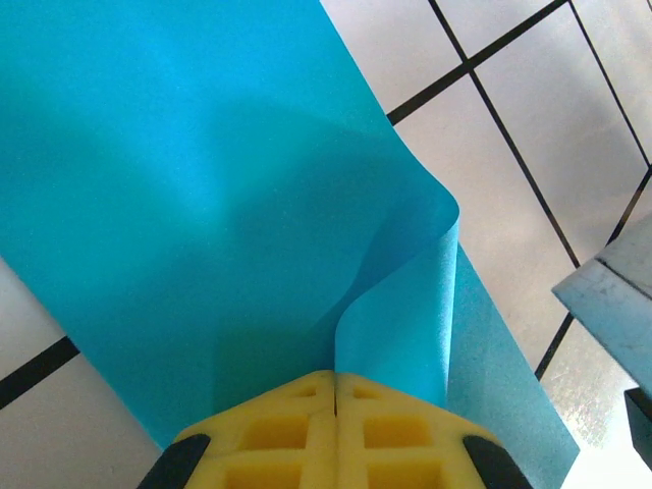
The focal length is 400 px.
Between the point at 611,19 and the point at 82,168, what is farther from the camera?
the point at 611,19

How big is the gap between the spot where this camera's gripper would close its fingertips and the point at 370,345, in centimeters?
1.5

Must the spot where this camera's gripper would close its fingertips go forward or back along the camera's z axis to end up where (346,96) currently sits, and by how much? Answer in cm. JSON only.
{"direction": "forward", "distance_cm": 2.0}

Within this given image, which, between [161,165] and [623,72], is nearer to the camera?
[161,165]

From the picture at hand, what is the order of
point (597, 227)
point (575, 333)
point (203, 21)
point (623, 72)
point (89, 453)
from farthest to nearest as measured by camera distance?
point (623, 72) → point (597, 227) → point (575, 333) → point (203, 21) → point (89, 453)

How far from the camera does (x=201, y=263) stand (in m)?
0.087

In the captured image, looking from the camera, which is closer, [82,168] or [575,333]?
[82,168]

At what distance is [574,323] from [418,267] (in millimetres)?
90

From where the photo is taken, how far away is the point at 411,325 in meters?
0.104

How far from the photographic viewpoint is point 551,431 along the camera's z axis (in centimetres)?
13.6

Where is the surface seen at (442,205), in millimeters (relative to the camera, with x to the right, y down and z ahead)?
(35, -12, 120)

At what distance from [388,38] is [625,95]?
16.4 cm

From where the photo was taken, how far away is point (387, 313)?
102 millimetres

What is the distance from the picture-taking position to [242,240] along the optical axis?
91 mm

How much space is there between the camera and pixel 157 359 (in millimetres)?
80

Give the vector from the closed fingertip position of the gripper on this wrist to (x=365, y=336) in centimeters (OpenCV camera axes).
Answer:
(0.9, -1.2, 0.4)

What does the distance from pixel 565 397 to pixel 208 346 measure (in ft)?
0.435

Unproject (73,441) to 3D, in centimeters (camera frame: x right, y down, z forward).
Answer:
(-4.5, 3.5, 7.1)

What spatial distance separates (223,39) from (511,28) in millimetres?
130

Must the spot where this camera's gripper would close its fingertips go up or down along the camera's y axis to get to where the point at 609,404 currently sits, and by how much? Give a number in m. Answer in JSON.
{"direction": "down", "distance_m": 0.029}

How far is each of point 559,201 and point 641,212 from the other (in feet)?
0.241

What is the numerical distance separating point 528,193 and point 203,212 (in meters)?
0.124

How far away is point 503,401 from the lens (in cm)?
12.4

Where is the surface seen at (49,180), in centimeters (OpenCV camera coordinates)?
(-5.1, -1.2, 7.5)

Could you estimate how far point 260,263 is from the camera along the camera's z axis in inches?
3.64

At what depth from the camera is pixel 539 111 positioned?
6.55 inches

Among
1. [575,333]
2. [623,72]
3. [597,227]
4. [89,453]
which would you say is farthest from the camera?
[623,72]
